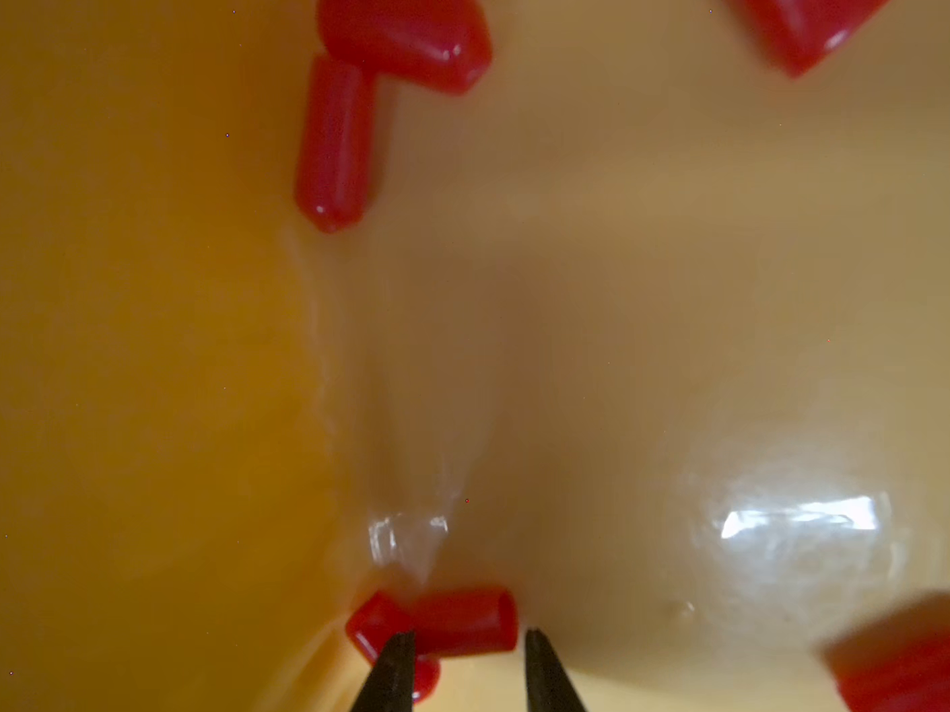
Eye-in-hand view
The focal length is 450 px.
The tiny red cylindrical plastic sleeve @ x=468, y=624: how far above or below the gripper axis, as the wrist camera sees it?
0.7 centimetres up.

